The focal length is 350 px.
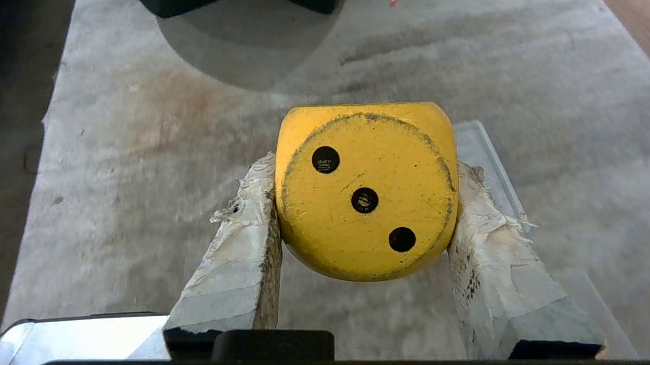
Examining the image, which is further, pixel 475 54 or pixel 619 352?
pixel 475 54

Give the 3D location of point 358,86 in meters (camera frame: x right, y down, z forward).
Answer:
(0.083, -0.235, 0.846)

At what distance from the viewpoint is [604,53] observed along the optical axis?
81.3cm

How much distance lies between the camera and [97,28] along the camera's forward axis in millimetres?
1055

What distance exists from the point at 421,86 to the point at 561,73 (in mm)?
332

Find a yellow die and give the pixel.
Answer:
(363,207)

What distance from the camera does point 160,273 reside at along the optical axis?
2.302 feet

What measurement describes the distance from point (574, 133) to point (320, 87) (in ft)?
1.911

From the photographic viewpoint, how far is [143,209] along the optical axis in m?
0.769

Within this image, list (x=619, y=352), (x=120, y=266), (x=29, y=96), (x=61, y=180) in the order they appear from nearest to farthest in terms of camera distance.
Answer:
(x=619, y=352) < (x=120, y=266) < (x=61, y=180) < (x=29, y=96)

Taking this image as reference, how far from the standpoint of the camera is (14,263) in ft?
2.456

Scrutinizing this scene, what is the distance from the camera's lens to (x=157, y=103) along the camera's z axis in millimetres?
897

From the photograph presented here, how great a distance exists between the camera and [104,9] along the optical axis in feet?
3.578

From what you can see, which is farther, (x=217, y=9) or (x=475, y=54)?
(x=217, y=9)

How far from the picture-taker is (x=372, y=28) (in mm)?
927

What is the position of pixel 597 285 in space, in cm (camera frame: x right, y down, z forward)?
(49.0, 18.6, 59.9)

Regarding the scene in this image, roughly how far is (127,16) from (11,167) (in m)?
0.542

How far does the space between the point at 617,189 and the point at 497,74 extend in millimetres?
357
